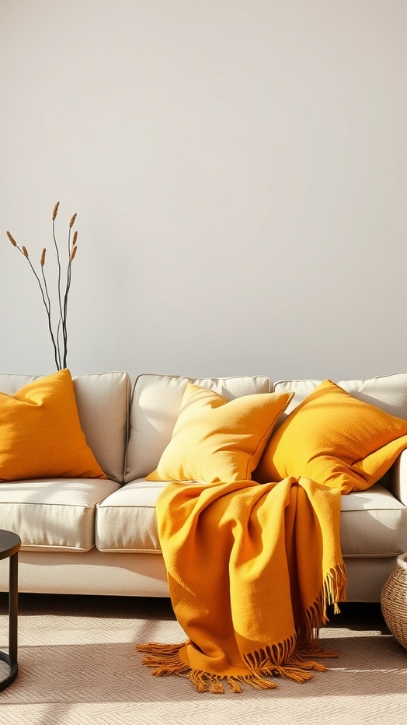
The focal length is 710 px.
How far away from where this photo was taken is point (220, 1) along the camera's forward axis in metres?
3.95

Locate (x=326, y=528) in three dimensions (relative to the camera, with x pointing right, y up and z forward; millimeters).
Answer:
(409, -551, 2361)

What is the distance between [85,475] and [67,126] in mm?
2109

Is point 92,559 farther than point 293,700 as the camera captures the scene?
Yes

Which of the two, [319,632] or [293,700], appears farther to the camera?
[319,632]

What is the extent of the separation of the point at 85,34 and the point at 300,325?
209cm

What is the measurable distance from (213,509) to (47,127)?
2.64 metres

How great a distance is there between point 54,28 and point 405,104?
2.05 metres

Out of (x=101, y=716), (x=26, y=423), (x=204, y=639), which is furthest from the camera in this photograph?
(x=26, y=423)

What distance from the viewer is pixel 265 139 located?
12.9 feet

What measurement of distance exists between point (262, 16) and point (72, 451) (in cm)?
262

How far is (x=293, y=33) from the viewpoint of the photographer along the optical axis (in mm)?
3912

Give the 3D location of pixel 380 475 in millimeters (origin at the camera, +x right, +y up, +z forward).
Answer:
(682, -434, 2729)

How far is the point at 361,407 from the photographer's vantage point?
2.88 m

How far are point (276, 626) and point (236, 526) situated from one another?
0.34 m

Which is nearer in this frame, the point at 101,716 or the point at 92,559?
the point at 101,716

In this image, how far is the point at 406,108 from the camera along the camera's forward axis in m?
3.85

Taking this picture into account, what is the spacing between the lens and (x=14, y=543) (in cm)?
214

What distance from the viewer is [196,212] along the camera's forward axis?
13.1 ft

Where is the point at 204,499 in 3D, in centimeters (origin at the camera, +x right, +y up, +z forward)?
(0, -48, 248)

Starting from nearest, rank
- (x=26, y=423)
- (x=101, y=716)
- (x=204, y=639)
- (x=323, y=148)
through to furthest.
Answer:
1. (x=101, y=716)
2. (x=204, y=639)
3. (x=26, y=423)
4. (x=323, y=148)

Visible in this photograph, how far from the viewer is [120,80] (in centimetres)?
404

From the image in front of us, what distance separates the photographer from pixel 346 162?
3892 mm
